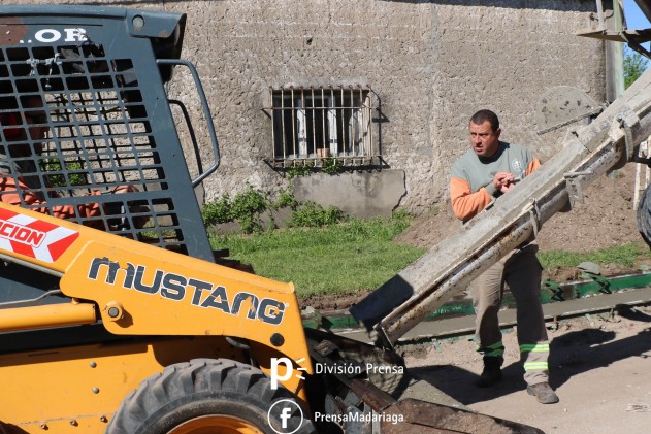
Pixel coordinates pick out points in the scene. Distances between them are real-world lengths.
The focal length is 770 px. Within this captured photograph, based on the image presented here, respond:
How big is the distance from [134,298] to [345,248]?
783 centimetres

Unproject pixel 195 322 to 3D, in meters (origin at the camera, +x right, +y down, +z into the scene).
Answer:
(-0.56, 0.46, 3.32)

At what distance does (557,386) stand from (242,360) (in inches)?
111

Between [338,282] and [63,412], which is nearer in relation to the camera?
[63,412]

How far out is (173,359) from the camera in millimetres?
3496

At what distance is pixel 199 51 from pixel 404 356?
751 cm

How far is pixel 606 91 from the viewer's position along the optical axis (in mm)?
14980

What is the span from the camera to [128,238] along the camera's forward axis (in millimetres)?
3391

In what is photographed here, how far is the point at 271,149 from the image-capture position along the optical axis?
41.6ft

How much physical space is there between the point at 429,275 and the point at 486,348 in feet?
3.83

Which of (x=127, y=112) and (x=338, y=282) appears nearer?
(x=127, y=112)

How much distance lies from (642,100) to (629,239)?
18.4 feet

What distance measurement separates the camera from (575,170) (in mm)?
4940

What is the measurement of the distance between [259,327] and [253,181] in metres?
9.34

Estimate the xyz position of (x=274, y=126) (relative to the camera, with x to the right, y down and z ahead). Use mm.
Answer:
(-844, -1518, 12814)

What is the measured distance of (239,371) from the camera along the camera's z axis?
3.31m

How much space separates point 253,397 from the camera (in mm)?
3280

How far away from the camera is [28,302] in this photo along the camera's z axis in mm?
3268

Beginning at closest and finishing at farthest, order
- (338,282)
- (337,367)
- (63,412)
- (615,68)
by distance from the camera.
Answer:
(63,412)
(337,367)
(338,282)
(615,68)

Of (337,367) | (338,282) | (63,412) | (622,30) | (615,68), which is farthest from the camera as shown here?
(615,68)

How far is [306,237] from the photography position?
11820 mm

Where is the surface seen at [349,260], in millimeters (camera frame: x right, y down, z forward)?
(308, 561, 9902)
